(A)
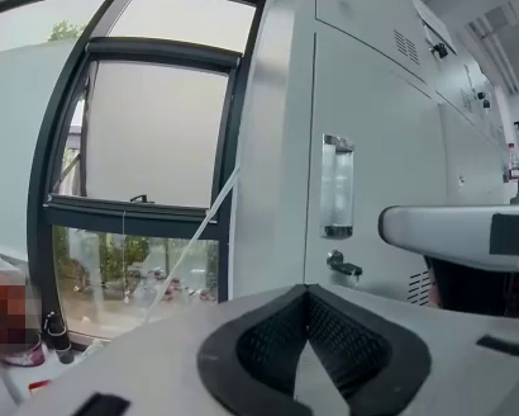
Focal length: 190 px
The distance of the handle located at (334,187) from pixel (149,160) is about 987 millimeters.
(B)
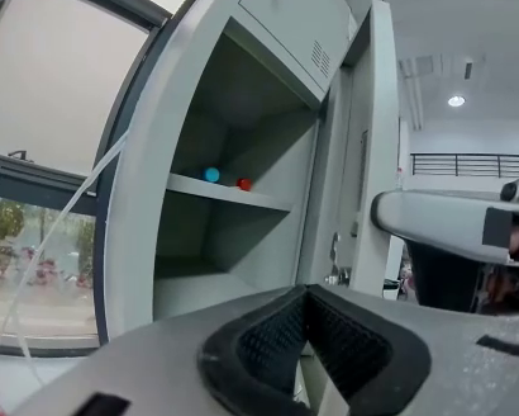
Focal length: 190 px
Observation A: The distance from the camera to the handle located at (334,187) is 184 millimeters.
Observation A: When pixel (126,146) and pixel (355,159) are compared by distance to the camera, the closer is pixel (355,159).
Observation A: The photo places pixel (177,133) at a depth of 914 millimeters.
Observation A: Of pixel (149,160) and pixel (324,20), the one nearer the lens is pixel (324,20).
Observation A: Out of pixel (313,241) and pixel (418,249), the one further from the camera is pixel (313,241).
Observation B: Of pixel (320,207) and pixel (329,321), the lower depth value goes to pixel (329,321).
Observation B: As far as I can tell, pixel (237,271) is 511 millimeters from the camera.
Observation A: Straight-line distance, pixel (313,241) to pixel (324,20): 294 millimeters.
